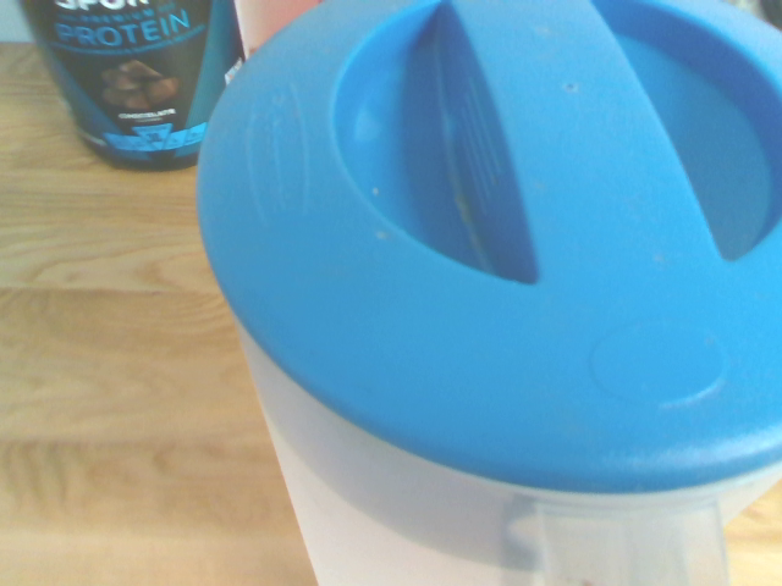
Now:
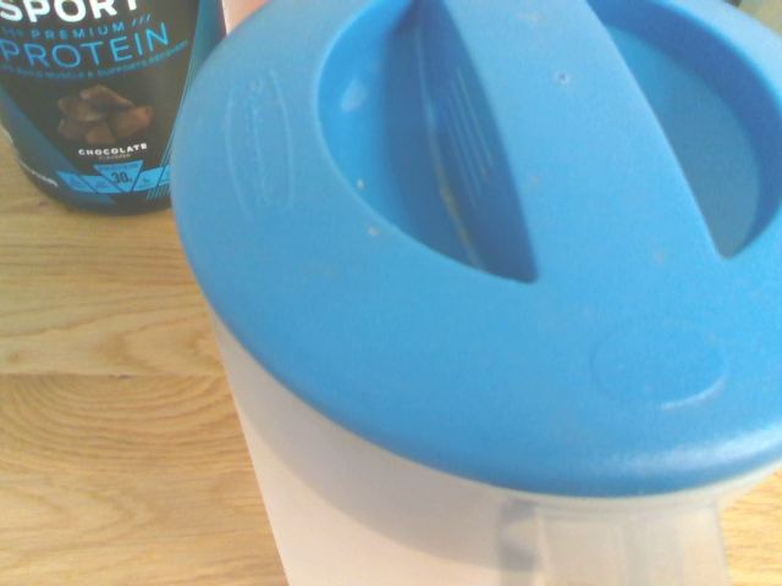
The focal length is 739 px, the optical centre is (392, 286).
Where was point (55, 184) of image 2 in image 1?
[103, 144]
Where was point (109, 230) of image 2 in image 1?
[146, 182]
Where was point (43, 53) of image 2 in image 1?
[90, 34]
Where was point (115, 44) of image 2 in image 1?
[146, 27]
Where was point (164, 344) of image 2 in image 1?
[188, 269]
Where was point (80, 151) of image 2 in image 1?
[121, 115]
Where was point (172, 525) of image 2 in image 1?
[192, 399]
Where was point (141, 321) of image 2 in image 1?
[170, 251]
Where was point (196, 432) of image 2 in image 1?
[211, 334]
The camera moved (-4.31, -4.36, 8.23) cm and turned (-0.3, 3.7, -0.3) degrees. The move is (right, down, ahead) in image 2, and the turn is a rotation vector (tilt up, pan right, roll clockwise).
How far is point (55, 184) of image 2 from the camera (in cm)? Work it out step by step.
Same point in image 1: (103, 144)
Lens distortion: small
Without the rotation = (103, 144) rotated by (0.3, -3.7, 0.3) degrees = (47, 134)
Disparity in y = 134 − 184 = -50 px
Pixels from centre = 134 − 286 = -152 px
Depth = (focal length × move down − pixels from centre × move ahead) / disparity = (739 × (-4.36) − (-152) × 8.23) / (-50) = (-3222.04 − (-1250.96)) / (-50) = -1971.08 / (-50) = 39.4 cm
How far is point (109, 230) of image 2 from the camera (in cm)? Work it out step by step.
Same point in image 1: (146, 182)
Lens distortion: small
Without the rotation = (146, 182) rotated by (0.3, -3.7, 0.3) degrees = (92, 174)
Disparity in y = 174 − 230 = -56 px
Pixels from centre = 174 − 286 = -112 px
Depth = (focal length × move down − pixels from centre × move ahead) / disparity = (739 × (-4.36) − (-112) × 8.23) / (-56) = (-3222.04 − (-921.76)) / (-56) = -2300.28 / (-56) = 41.1 cm
